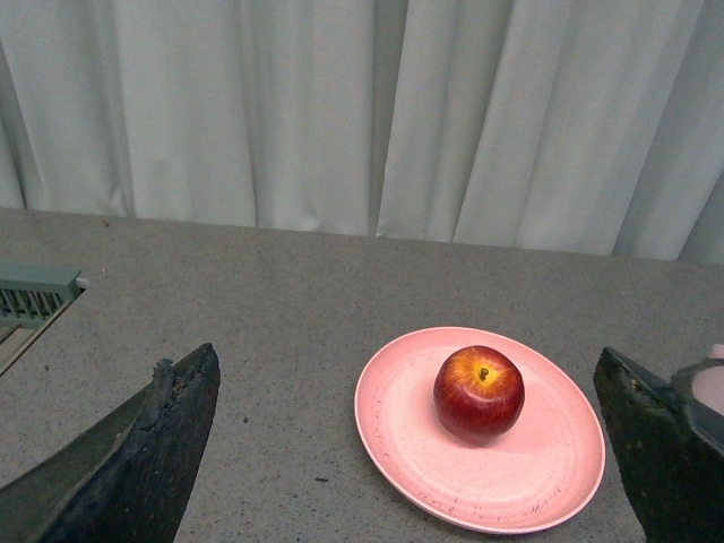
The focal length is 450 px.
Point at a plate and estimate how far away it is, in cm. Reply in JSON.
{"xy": [524, 483], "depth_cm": 38.1}
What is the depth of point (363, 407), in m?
0.418
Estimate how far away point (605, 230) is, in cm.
72.4
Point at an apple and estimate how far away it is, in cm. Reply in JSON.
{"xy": [479, 393], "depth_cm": 37.8}
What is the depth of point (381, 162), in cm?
70.0
